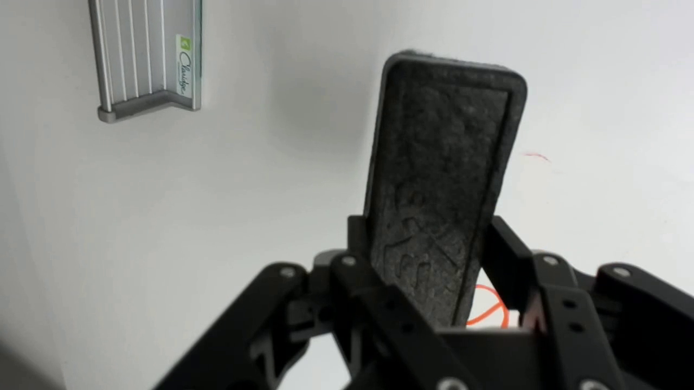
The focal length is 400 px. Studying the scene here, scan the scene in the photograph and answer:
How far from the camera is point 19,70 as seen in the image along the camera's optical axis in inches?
16.54

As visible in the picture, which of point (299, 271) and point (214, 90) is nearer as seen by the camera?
point (299, 271)

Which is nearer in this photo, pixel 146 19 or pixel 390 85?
pixel 390 85

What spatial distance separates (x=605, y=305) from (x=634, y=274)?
0.041 feet

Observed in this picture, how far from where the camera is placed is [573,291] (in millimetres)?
102

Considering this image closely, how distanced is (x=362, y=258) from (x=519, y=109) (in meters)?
0.081

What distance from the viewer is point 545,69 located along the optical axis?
0.271 m

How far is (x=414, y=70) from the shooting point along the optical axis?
0.469ft

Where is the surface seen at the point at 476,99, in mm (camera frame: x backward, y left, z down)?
(-146, -46, -36)

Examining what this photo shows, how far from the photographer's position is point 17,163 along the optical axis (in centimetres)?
47.8

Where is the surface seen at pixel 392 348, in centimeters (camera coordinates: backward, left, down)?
(-8.1, -0.8, 3.1)

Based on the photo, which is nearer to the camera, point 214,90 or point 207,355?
point 207,355

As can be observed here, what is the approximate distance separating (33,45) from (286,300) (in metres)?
0.454

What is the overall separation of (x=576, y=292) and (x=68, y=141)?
0.502 meters

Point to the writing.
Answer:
[505,311]

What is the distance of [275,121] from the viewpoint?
1.143 ft

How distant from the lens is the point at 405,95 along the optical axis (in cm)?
14.6

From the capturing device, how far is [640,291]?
0.353ft
